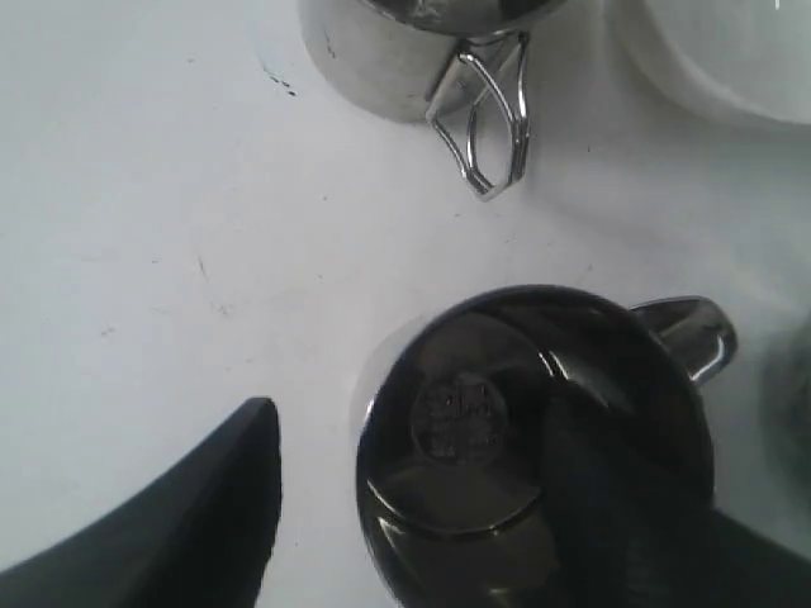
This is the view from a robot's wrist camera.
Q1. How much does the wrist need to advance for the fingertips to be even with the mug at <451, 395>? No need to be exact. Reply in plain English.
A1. The remaining forward travel before the fingers are even with the mug at <451, 395> is 3 in.

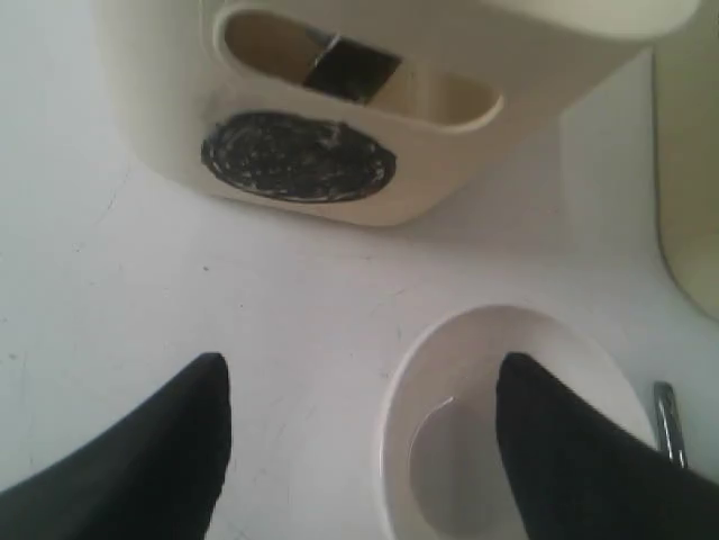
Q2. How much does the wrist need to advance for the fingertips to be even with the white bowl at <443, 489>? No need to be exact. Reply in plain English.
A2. The remaining forward travel before the fingers are even with the white bowl at <443, 489> is 3 in.

